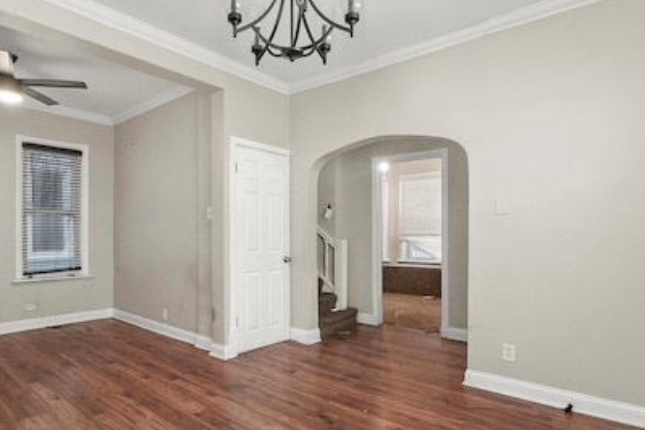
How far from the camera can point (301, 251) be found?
4.51 m

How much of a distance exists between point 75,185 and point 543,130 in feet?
17.9

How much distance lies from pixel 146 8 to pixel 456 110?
8.59 ft

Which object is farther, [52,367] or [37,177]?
[37,177]

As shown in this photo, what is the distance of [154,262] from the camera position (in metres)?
4.78

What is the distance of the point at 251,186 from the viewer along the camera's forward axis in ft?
13.5

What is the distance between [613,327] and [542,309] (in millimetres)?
401

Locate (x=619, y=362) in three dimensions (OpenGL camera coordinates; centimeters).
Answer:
(194, -100, -292)

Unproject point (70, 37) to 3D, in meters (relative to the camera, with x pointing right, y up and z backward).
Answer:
(-1.86, 1.29, -2.67)

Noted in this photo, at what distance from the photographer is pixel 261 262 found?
4.20 m

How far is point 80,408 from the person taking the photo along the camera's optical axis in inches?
99.3

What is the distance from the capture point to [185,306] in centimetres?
437

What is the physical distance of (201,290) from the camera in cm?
419

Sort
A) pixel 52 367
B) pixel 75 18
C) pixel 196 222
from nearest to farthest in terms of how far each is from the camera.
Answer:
1. pixel 75 18
2. pixel 52 367
3. pixel 196 222

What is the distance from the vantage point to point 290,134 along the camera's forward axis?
15.2ft

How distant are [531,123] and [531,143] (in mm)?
145

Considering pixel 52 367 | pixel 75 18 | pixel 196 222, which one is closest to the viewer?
pixel 75 18

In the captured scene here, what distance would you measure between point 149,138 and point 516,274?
436cm

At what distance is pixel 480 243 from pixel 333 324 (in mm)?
2248

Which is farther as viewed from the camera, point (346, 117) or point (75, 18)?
point (346, 117)

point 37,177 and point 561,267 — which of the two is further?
point 37,177

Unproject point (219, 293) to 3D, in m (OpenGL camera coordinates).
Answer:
(-1.09, -0.81, -3.86)

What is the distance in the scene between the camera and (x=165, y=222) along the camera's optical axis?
4.67 m
